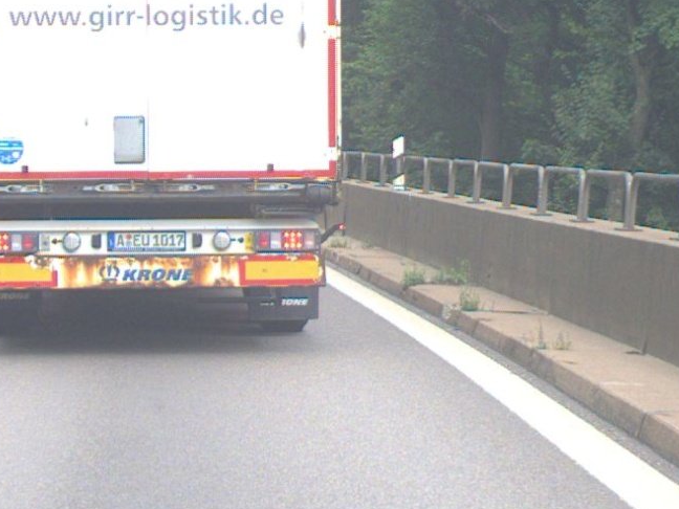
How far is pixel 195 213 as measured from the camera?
26742 millimetres

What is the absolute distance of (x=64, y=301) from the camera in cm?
2531

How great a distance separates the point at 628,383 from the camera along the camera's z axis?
63.8 ft

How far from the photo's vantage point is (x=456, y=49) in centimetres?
7858

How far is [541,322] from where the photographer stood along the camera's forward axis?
2556 centimetres

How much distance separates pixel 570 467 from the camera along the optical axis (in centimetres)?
1603

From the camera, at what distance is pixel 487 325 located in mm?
27130

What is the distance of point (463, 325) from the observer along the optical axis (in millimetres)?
27101

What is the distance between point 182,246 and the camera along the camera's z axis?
76.4 feet
